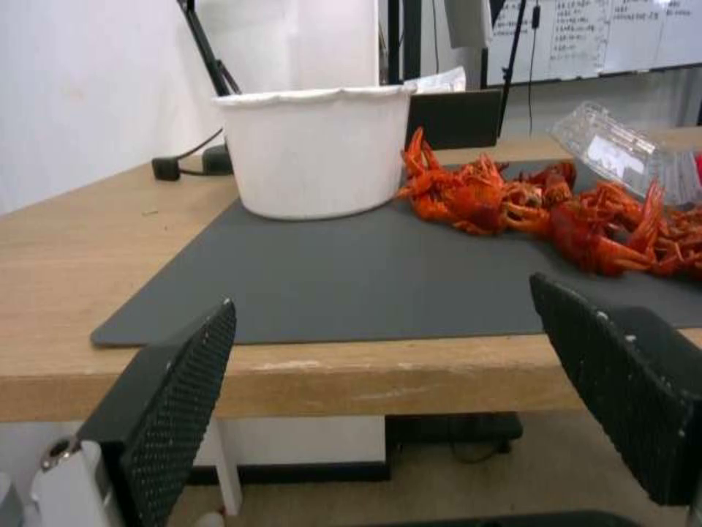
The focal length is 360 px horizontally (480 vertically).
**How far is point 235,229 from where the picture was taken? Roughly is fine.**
roughly 0.35 m

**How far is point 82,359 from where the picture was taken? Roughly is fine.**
roughly 0.19 m

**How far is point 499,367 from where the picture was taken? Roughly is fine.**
roughly 0.17 m

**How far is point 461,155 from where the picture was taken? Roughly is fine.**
roughly 0.62 m

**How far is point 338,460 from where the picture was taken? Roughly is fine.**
roughly 1.05 m

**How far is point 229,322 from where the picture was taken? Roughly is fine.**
roughly 0.12 m

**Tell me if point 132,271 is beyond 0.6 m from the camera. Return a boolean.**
false

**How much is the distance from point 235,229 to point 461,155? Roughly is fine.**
roughly 0.43 m

